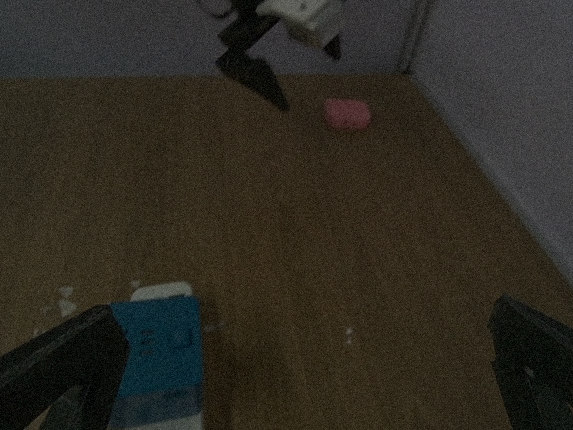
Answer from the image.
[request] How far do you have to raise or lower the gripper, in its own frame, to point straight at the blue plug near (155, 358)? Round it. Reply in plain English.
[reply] About 12 cm down.
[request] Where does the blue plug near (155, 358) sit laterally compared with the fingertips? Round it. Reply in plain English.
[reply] About 9 cm left.
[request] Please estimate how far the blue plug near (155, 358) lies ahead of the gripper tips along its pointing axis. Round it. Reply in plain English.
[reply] The blue plug near (155, 358): 9 cm.
